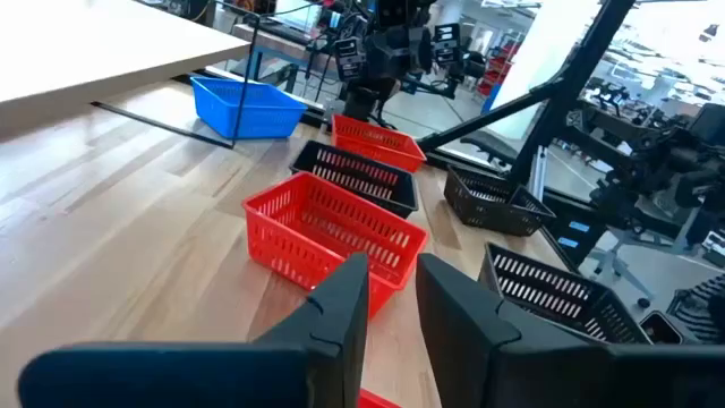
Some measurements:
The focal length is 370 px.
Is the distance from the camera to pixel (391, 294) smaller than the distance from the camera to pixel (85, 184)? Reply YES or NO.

YES

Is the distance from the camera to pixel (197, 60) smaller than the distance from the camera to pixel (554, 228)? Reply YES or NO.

YES

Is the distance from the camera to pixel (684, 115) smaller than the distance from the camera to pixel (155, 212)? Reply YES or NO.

NO

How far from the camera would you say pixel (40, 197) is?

Pixel (40, 197) sits about 0.318 m away.

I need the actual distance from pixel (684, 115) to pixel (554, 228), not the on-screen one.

Roughly 0.347 m in a straight line.

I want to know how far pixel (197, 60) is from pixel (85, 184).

Roughly 0.166 m.

